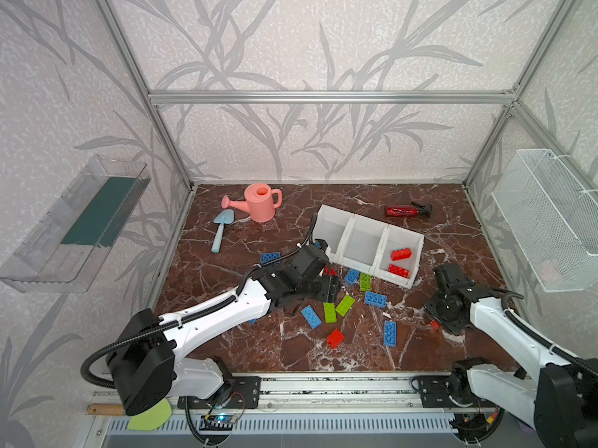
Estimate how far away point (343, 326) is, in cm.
86.0
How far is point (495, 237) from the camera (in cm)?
110.7
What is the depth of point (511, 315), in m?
0.54
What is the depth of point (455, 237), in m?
1.06
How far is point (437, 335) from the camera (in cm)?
84.8
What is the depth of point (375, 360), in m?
0.81
